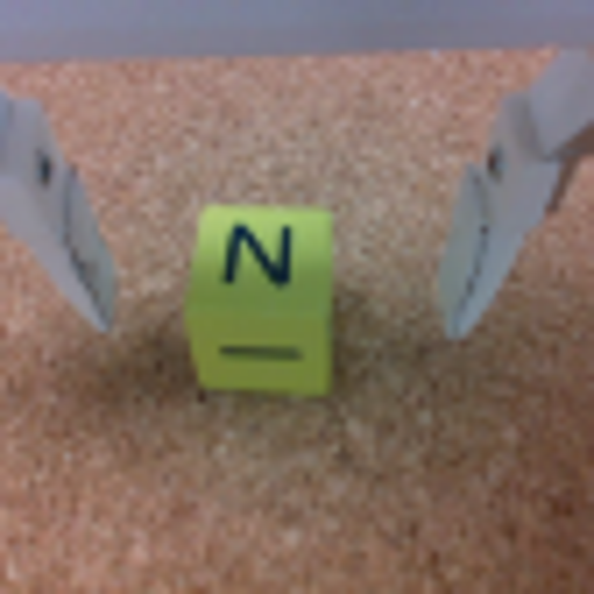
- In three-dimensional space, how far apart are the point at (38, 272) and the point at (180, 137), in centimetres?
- My estimate is 7.3 cm.
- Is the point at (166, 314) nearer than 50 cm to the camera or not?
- yes
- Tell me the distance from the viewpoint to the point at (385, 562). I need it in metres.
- 0.171 m, roughly.
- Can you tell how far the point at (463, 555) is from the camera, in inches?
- Approximately 6.8 in.
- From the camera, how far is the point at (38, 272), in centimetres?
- Depth: 23.0 cm.
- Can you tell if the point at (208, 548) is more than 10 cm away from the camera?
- yes
